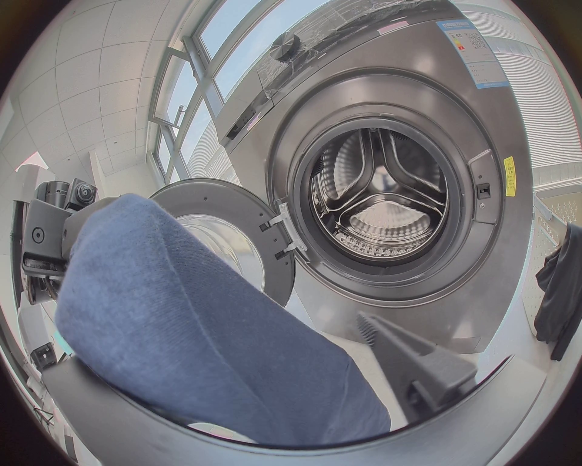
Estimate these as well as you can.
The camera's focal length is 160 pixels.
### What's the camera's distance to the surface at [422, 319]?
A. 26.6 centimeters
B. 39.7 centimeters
A

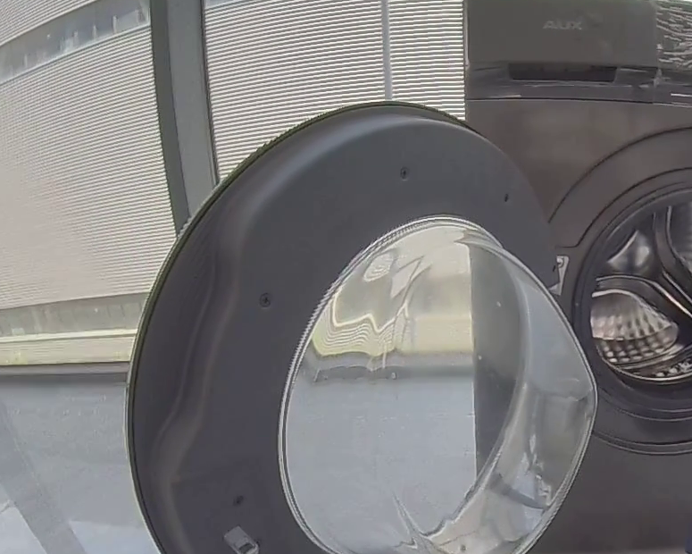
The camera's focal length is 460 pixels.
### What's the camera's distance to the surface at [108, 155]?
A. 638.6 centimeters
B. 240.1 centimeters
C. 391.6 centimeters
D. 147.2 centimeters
D

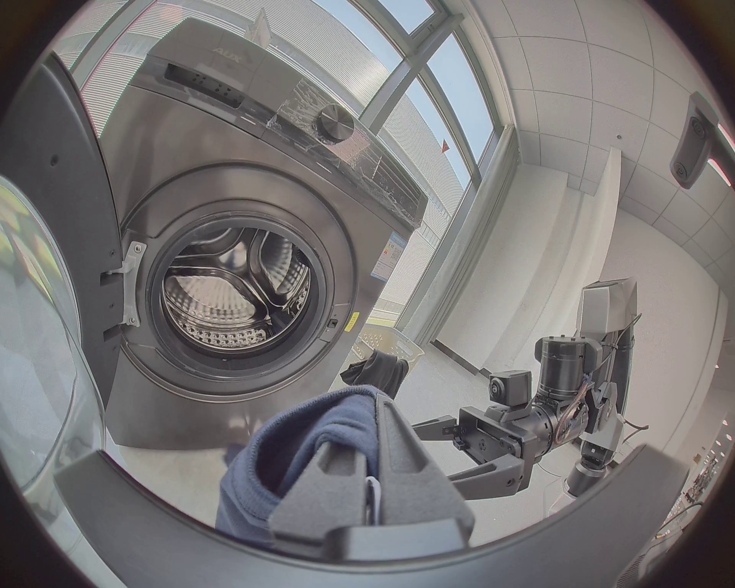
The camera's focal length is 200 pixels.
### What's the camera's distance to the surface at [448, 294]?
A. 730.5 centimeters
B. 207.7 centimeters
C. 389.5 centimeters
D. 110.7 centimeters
B

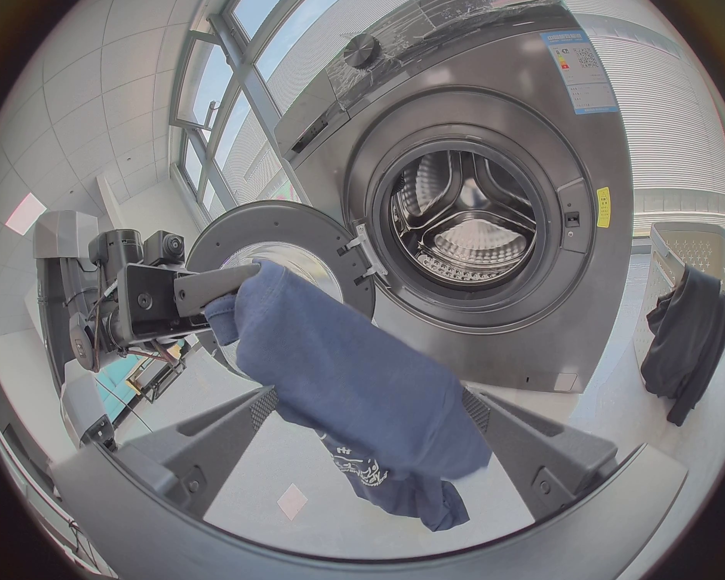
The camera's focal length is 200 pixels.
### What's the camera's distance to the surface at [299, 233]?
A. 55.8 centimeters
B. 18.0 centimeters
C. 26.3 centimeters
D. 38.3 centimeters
D

